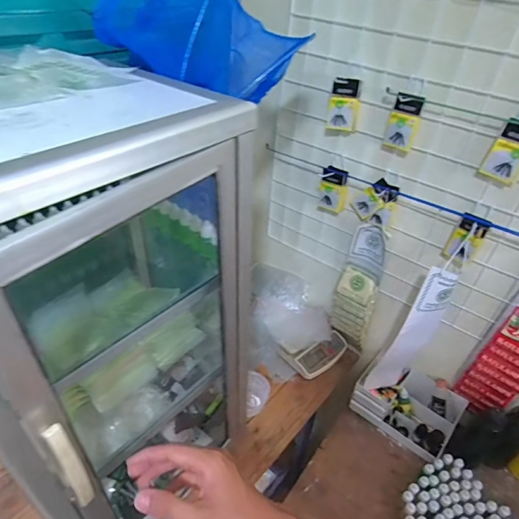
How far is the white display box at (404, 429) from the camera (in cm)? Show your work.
Edge pixels: (360, 377), (452, 434)
Actual size ≈ 26.7 cm
Size in the image = sqrt((452 - 360)^2 + (434 - 377)^2) = 108 px
Focal length ≈ 390 px
Depth = focal length * actual size / size in the image = 390 * 26.7 / 108 = 96.4 cm
